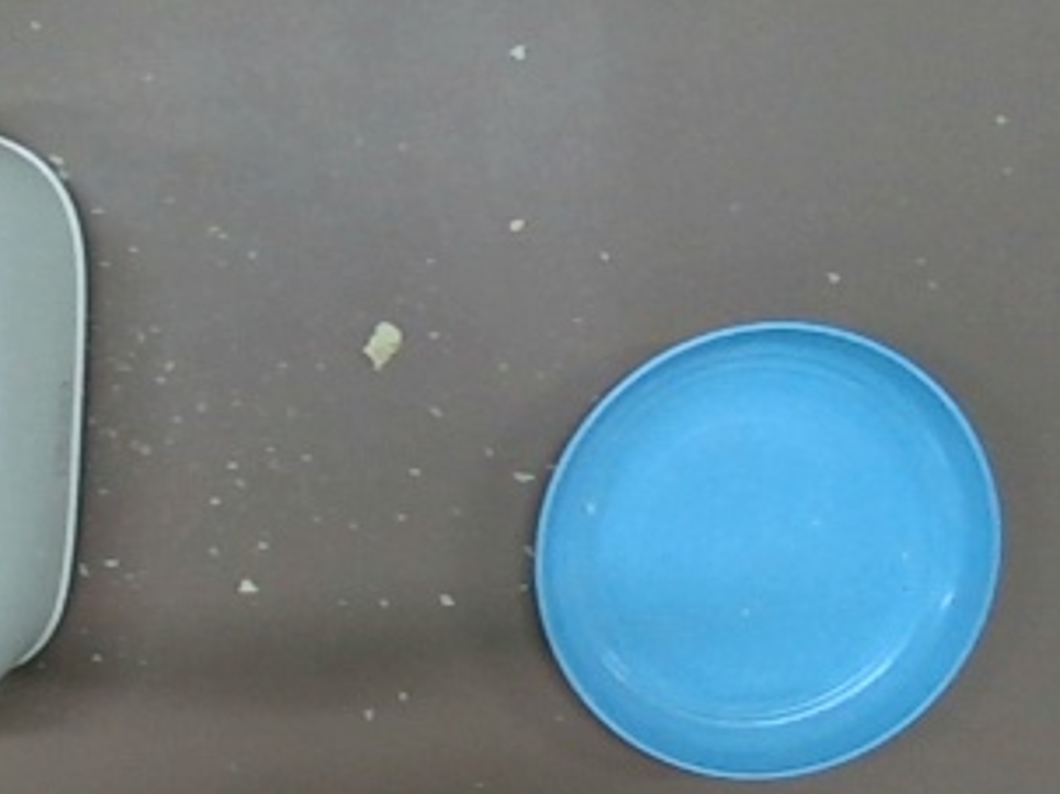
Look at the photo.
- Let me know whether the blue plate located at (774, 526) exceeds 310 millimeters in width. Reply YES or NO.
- NO
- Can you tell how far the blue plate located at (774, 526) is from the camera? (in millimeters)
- approximately 594 millimeters
